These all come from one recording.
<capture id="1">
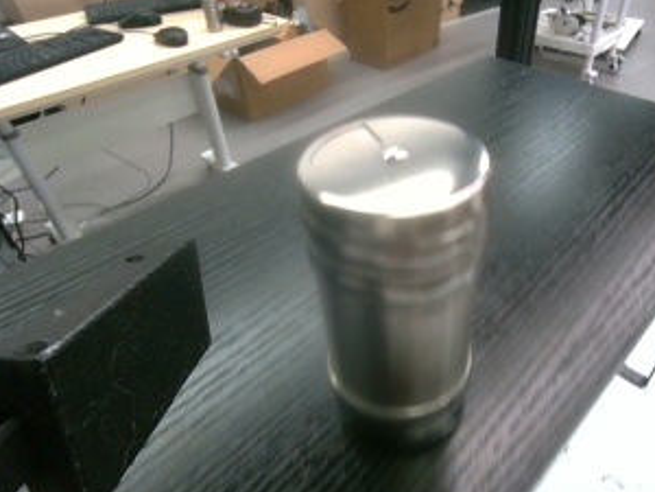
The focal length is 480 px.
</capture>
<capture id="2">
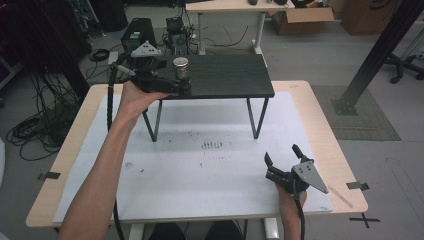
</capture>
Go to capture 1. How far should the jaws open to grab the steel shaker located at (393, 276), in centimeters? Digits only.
3.4
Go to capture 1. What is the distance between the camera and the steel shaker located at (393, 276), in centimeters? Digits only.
9.1
